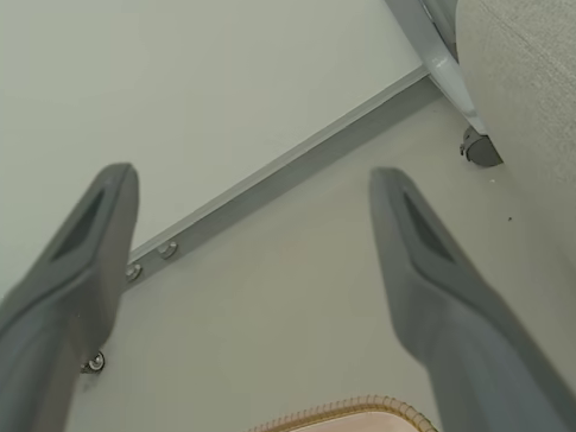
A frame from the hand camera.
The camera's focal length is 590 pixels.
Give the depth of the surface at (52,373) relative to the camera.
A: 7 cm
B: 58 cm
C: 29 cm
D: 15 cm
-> A
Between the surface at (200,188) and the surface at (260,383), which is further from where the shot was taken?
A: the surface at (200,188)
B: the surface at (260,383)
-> A
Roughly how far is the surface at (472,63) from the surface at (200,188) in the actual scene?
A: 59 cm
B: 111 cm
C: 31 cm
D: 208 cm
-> A
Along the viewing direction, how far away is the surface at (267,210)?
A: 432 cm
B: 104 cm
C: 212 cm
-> B
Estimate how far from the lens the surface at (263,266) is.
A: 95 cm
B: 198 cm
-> A
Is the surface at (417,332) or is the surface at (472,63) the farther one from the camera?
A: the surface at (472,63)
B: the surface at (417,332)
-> A
